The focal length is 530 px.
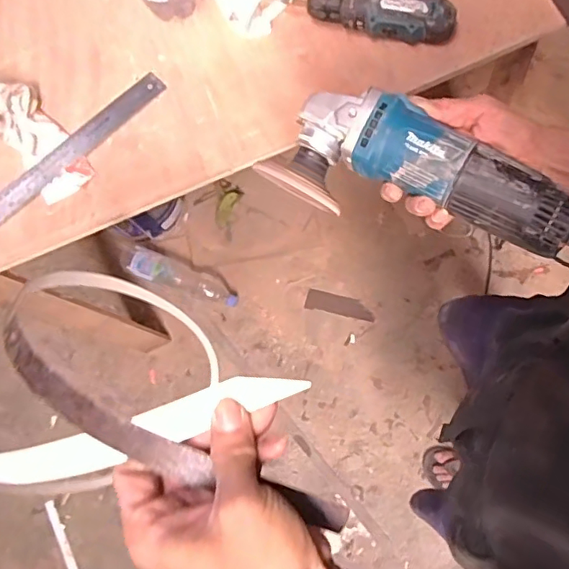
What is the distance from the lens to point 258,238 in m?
1.60

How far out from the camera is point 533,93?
168.2 cm

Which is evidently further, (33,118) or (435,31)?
(33,118)

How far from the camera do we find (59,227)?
74.5 cm

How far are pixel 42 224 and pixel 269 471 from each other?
2.997ft

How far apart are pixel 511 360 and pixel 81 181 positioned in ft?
1.94

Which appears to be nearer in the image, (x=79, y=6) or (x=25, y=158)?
(x=25, y=158)

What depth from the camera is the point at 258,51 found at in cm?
76.9

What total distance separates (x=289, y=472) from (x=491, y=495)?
1059 mm

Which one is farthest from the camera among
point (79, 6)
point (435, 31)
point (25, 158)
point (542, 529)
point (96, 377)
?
point (96, 377)

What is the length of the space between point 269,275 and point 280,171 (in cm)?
113.6

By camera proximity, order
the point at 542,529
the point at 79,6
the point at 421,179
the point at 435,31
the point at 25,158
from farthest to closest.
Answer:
the point at 79,6 > the point at 25,158 > the point at 435,31 > the point at 421,179 > the point at 542,529

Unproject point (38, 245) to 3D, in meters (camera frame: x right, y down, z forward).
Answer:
(-0.306, -0.046, 0.746)

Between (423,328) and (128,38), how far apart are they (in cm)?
99.6

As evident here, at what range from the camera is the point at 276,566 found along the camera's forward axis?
0.868ft

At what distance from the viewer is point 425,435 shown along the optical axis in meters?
1.36

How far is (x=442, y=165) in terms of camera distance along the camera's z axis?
1.345 feet

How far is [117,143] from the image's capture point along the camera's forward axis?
76.5cm

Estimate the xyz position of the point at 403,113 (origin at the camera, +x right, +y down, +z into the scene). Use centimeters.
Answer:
(9.9, -13.7, 42.6)

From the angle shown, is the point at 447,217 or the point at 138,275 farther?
the point at 138,275

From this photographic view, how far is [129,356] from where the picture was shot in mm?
1581

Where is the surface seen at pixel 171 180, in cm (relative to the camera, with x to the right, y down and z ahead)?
(-14.0, -13.4, 73.9)

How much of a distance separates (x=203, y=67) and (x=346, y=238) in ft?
2.77
